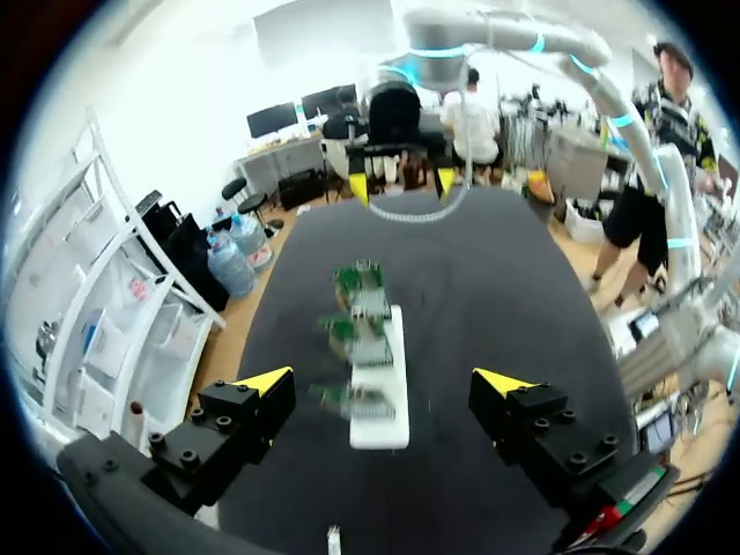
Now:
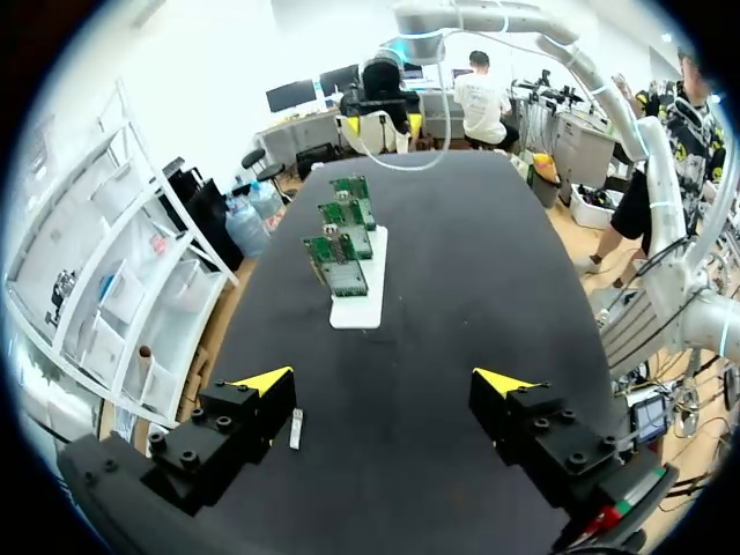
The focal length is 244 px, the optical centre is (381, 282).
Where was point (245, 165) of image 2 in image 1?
[226, 196]
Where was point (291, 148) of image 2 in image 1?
[273, 175]
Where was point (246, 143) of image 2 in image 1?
[226, 171]
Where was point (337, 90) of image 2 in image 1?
[319, 113]
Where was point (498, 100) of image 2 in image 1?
[491, 118]
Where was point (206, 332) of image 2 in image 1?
[197, 379]
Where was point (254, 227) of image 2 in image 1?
[238, 265]
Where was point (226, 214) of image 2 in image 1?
[207, 252]
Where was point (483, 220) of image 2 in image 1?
[511, 288]
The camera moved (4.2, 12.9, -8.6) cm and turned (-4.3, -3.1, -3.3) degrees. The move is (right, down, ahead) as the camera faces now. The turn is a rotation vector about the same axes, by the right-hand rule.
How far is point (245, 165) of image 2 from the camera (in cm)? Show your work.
In image 1: (226, 196)
Lens distortion: too large to triangulate
Depth: about 187.2 cm
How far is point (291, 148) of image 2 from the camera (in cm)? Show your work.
In image 1: (273, 175)
Lens distortion: too large to triangulate
Depth: about 280.9 cm
